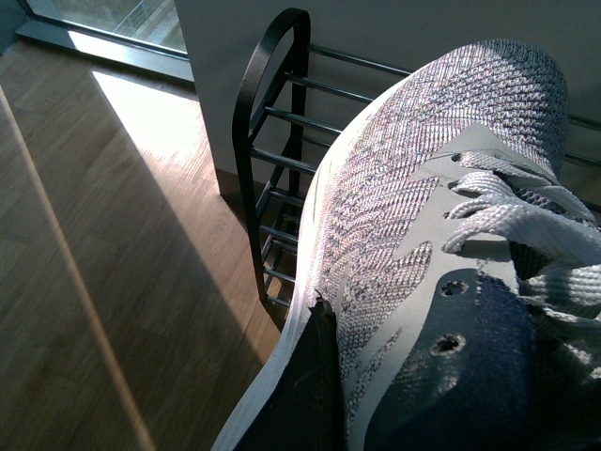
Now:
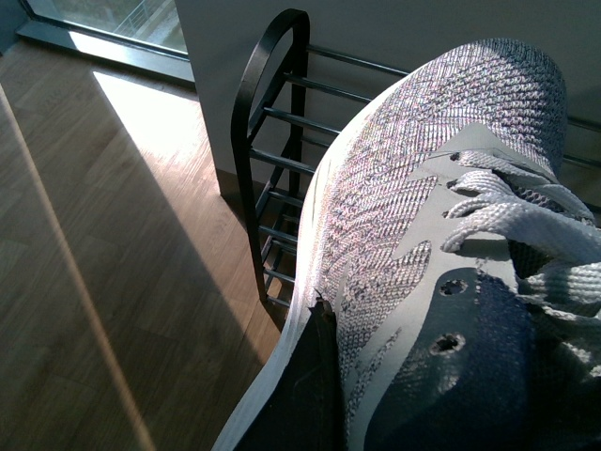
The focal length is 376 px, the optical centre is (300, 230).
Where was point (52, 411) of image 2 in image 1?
[51, 410]
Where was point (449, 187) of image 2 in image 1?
[450, 188]
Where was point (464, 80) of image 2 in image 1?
[465, 81]
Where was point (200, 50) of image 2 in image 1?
[200, 49]
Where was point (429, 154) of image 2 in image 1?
[430, 155]
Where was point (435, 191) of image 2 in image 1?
[436, 191]
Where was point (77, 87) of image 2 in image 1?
[76, 87]
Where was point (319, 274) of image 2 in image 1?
[320, 274]
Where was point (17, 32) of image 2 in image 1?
[16, 32]
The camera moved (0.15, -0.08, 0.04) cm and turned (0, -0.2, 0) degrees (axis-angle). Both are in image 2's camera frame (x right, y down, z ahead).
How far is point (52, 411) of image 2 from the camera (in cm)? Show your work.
In image 1: (51, 410)
Lens distortion: small
Corrected for the turn = (51, 410) rotated by (0, 0.2, 0) degrees = (53, 410)
Parallax in x = 53 - 52 = 1 px, too small to triangulate
Depth by eye ≈ 65.2 cm
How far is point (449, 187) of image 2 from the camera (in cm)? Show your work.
In image 1: (450, 188)
Lens distortion: small
Corrected for the turn = (450, 188) rotated by (0, 0.2, 0) degrees = (452, 188)
Parallax in x = 452 - 449 = 3 px, too small to triangulate
Depth by eye ≈ 10.1 cm
